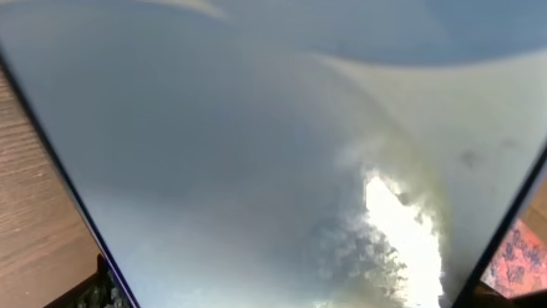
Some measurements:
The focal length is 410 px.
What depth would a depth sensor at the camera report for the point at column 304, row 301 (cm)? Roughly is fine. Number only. 9
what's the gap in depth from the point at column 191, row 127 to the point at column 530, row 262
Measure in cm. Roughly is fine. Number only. 82
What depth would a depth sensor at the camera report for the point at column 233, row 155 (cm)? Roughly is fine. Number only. 7
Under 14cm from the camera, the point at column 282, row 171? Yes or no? yes
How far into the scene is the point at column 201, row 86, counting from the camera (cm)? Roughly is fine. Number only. 6
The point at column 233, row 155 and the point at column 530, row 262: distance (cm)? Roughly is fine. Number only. 104
